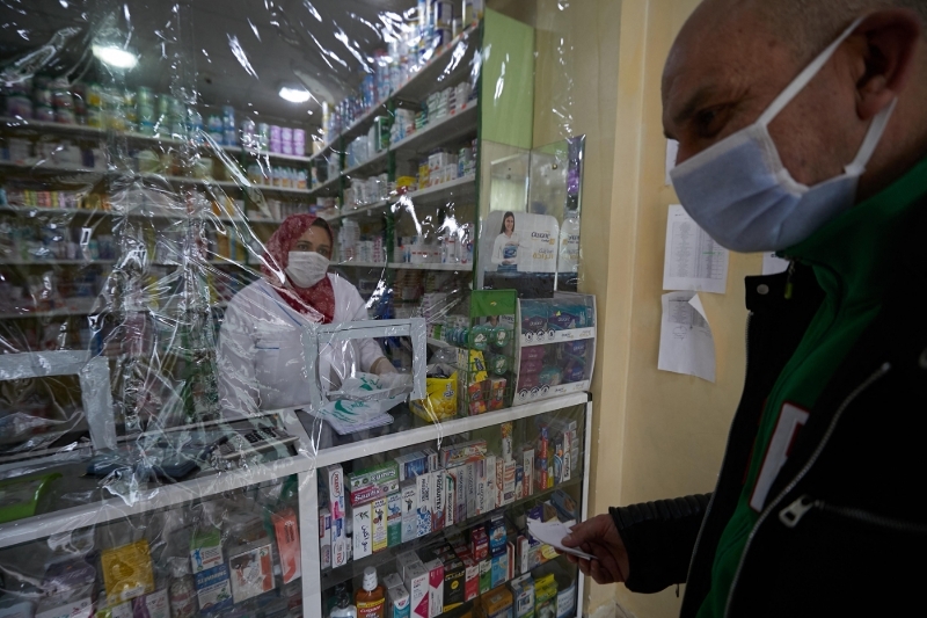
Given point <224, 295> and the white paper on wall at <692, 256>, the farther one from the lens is the white paper on wall at <692, 256>.
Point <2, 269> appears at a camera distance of 106.2 centimeters.
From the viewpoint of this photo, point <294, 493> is 116.3 centimeters away.
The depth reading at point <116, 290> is 113.1 centimeters.
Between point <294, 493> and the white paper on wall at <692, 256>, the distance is 139.0 centimeters.
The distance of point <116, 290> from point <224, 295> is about 23.3 centimeters.
